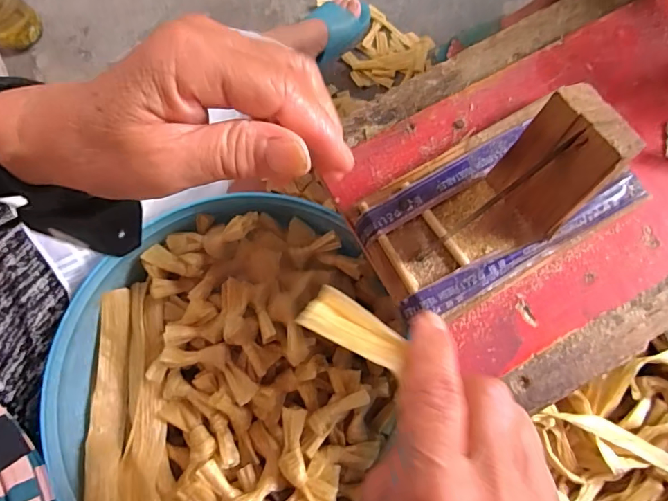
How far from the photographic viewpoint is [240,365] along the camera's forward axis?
36.6 centimetres

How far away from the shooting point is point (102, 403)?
1.226 feet

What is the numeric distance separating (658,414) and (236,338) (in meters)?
0.58

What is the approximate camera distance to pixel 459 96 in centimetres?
30.0

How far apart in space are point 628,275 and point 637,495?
19.28 inches

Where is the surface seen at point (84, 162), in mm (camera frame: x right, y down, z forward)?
(-96, -34, 172)

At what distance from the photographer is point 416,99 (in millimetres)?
314

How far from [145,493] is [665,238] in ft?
1.29

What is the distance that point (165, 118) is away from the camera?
0.17m

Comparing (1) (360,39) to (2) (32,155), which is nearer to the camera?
(2) (32,155)

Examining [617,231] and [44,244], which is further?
[44,244]

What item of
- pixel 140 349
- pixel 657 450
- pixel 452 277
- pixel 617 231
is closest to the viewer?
pixel 452 277

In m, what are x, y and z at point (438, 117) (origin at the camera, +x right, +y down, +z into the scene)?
(0.069, -0.088, 0.297)

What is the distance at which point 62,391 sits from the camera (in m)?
0.35

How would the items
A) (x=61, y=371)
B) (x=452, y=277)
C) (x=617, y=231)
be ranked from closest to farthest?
(x=452, y=277) < (x=617, y=231) < (x=61, y=371)

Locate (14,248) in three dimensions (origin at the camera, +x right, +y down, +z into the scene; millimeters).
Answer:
(-259, -1, 362)

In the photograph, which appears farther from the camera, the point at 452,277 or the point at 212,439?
the point at 212,439

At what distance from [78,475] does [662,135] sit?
481mm

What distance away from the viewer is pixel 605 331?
0.896 feet

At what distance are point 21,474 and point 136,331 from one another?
0.13 meters

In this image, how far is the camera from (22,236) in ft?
1.20

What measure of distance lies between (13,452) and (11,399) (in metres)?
0.08

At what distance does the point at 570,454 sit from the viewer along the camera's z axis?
582mm
